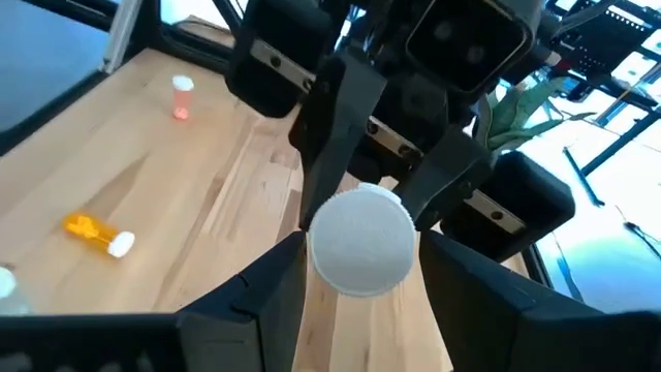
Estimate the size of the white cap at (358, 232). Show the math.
True span ≈ 2.9 cm
Endpoints: (339, 194), (387, 291)
Span in pixels = √((387 - 339)² + (291 - 194)²) = 108 px
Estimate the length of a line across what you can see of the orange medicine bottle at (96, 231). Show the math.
True span ≈ 7.2 cm
Endpoints: (66, 216), (130, 248)
Span in pixels = √((130 - 66)² + (248 - 216)²) = 72 px
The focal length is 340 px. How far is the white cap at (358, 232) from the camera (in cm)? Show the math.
Depth = focal length · true span / span in pixels = 340 · 2.9 / 108 = 9.1 cm
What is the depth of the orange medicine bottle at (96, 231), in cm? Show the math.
Depth = focal length · true span / span in pixels = 340 · 7.2 / 72 = 34.0 cm
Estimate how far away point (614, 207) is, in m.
2.784
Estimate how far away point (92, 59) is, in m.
0.521
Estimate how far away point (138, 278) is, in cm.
33.4
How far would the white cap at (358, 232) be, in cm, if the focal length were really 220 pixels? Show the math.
Depth = focal length · true span / span in pixels = 220 · 2.9 / 108 = 5.9 cm
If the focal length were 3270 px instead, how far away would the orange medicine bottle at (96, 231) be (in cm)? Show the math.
Depth = focal length · true span / span in pixels = 3270 · 7.2 / 72 = 327.0 cm
